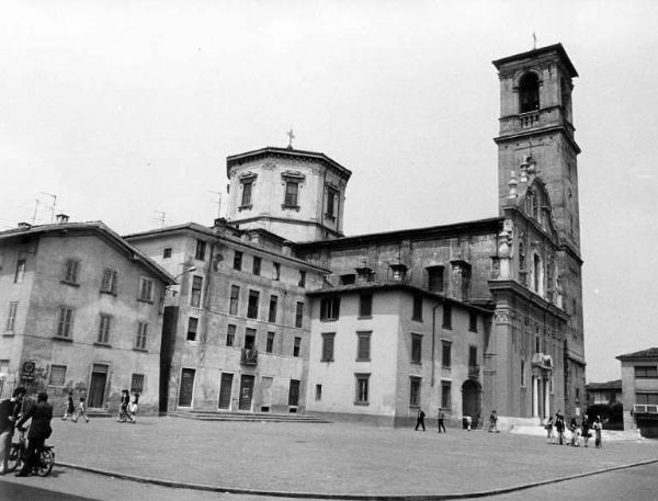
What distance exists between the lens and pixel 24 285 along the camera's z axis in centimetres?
3108

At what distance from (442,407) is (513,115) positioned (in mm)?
35678

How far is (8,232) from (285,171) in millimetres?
30272

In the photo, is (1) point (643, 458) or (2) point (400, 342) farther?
(2) point (400, 342)

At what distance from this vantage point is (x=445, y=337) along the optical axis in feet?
145

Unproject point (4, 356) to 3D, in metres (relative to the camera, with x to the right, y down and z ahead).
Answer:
(-15.59, 5.12, 30.39)

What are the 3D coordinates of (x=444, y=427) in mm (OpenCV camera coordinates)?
(7544, 11513, 41188)

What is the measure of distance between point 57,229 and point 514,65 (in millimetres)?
52686

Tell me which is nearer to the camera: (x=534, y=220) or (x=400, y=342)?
(x=400, y=342)

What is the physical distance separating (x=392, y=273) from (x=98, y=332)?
2532 centimetres

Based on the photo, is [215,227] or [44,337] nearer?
[44,337]

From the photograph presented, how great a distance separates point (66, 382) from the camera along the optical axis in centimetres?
3159

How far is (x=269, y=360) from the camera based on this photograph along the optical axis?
43750 millimetres

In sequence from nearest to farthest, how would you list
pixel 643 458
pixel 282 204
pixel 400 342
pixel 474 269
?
pixel 643 458
pixel 400 342
pixel 474 269
pixel 282 204

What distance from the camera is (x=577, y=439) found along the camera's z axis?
34.6 meters

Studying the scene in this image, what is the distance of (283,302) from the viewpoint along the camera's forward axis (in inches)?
1784

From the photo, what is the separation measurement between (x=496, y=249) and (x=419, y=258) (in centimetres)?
628

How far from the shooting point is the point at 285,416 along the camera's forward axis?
4197cm

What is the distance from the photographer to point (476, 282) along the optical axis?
49.1m

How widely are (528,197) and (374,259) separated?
47.1ft

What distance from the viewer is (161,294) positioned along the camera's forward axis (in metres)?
37.2

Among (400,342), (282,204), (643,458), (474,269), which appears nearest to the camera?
(643,458)

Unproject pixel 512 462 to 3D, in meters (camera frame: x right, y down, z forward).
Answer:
(5.97, 6.87, 20.52)
